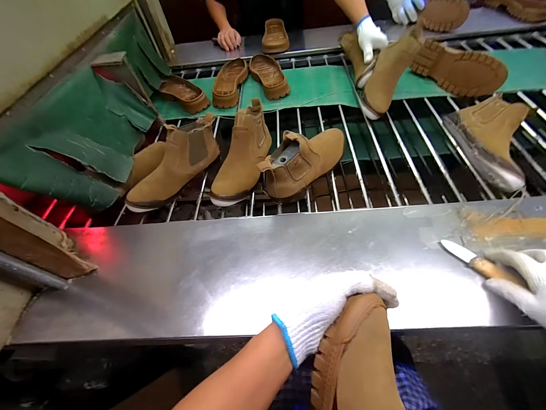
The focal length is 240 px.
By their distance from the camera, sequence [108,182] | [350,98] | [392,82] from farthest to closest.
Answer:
[350,98] > [392,82] > [108,182]

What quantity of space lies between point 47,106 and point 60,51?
0.523 ft

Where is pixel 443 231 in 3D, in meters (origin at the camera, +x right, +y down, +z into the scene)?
(0.340, 0.053, 0.470)

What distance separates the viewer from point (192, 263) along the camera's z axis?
1.572 feet

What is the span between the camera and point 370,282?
32.1cm

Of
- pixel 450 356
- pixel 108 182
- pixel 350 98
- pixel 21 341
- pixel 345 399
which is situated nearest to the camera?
pixel 345 399

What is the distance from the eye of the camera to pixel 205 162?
0.645 metres

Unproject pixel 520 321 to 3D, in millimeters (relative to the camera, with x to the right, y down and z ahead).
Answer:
(394, 185, 376)

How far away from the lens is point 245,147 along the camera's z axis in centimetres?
58.6

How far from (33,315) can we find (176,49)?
119.9 cm

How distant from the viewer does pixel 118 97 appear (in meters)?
0.680

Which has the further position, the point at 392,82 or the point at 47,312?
the point at 392,82

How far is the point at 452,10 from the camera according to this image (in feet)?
3.011

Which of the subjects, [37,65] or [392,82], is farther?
[392,82]

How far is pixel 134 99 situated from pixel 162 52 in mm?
486

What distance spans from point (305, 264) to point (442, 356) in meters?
0.892

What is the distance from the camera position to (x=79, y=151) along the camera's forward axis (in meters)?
0.537

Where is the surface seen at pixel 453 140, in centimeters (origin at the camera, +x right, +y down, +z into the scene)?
(49.8, -17.7, 65.1)

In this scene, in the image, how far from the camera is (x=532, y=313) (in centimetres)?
33.8

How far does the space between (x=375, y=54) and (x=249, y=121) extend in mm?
549

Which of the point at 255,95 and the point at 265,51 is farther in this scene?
the point at 265,51

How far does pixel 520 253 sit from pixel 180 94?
1065 mm

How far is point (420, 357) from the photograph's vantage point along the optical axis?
0.924 meters
